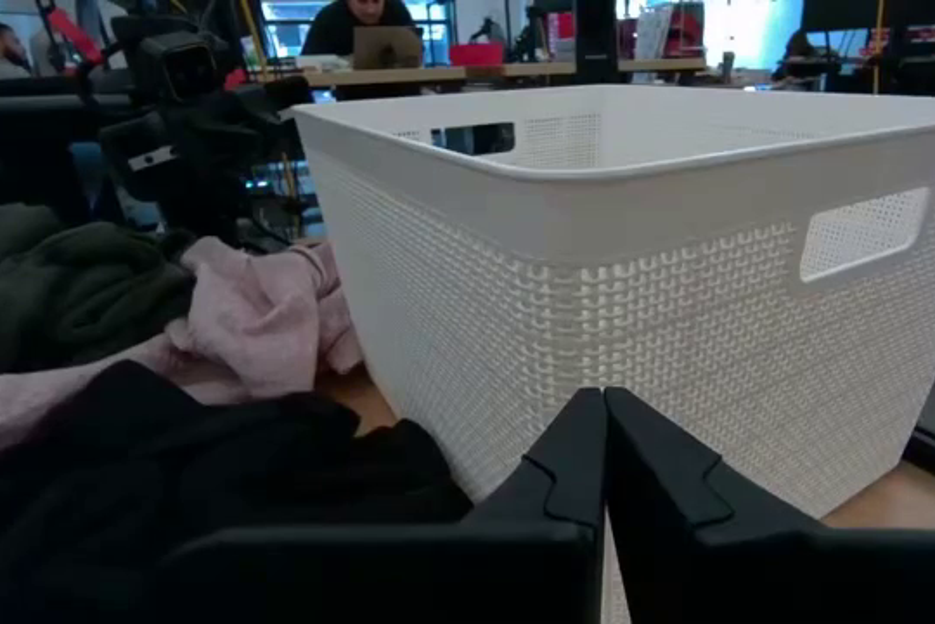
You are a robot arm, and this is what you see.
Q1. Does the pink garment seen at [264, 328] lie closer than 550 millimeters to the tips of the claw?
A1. yep

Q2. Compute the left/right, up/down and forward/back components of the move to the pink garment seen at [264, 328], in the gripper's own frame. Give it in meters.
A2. 0.226 meters left / 0.102 meters down / 0.295 meters forward

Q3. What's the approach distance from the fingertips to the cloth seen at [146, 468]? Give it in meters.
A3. 0.143 meters

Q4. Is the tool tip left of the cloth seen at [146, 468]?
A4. nope

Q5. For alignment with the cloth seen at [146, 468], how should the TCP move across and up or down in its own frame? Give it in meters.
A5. 0.217 meters left / 0.118 meters down

